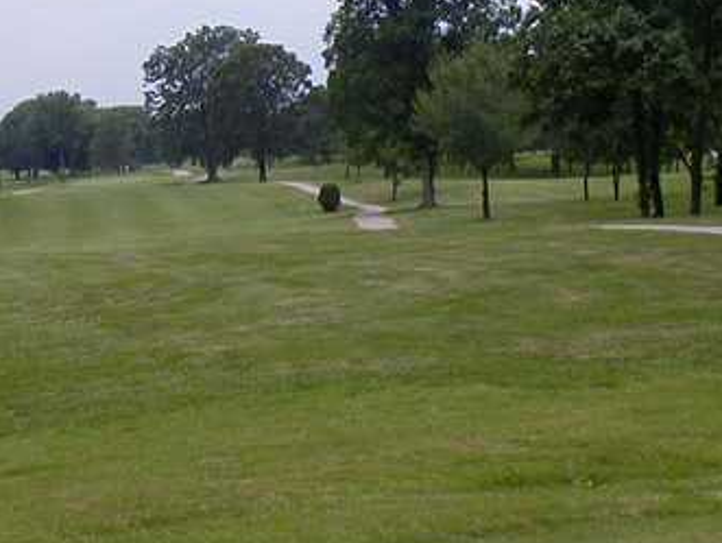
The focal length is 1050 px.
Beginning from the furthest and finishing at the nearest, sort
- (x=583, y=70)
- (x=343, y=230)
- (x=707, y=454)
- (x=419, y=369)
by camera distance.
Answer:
1. (x=343, y=230)
2. (x=583, y=70)
3. (x=419, y=369)
4. (x=707, y=454)

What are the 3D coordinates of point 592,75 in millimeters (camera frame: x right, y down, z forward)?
(6987, -5974, 32354)

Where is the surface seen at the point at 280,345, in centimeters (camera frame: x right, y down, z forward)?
(-116, 105, 1486)

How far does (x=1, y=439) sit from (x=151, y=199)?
59140mm

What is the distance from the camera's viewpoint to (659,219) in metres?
31.9

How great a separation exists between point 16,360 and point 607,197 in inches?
1625

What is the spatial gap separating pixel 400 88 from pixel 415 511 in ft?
142

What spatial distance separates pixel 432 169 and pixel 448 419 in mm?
41024

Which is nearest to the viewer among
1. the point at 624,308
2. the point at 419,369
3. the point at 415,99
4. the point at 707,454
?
the point at 707,454

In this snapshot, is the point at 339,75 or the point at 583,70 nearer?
the point at 583,70

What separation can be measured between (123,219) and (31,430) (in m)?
48.2

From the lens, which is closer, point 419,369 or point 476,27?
point 419,369

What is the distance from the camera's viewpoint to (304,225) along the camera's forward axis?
149 ft

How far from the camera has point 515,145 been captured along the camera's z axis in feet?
133

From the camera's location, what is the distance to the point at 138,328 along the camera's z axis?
16.2 metres

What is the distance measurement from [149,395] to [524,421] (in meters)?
4.73

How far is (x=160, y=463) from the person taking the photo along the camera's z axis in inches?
387

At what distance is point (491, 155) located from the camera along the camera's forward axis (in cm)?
4026

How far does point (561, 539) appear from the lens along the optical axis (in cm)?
719

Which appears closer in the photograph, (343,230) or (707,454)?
(707,454)

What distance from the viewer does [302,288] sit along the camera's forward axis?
1889cm

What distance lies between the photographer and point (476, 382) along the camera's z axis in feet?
42.5

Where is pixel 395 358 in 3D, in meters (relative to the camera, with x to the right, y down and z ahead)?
(0.45, 1.16, 14.06)
